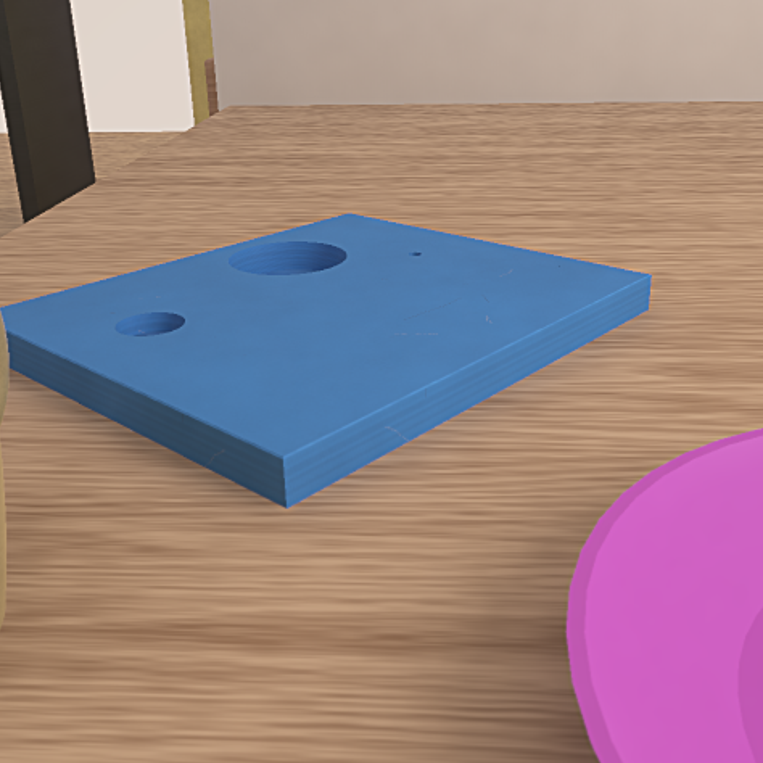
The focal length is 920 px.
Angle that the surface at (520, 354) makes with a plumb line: 0°
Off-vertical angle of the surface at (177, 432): 0°
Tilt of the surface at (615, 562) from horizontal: 38°
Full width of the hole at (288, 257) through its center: 5 cm
